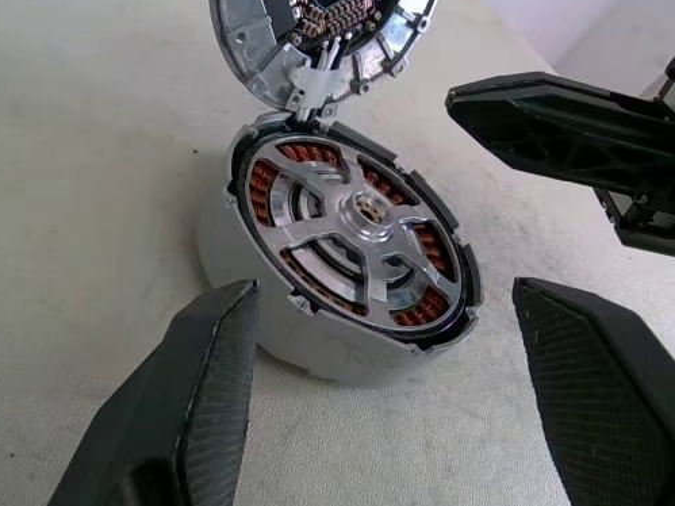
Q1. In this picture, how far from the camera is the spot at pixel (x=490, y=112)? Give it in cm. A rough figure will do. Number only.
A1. 17

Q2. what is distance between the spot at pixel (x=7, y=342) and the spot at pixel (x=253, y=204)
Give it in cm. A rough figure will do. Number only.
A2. 7

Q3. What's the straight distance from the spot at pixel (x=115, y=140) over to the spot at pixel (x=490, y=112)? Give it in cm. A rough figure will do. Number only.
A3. 12

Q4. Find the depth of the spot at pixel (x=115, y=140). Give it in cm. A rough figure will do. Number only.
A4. 17

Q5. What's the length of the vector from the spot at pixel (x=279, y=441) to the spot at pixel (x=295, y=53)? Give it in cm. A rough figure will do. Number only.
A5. 12

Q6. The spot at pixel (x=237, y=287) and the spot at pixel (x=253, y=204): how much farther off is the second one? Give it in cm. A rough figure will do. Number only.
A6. 5

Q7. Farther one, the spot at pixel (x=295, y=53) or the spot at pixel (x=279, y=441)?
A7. spot at pixel (x=295, y=53)

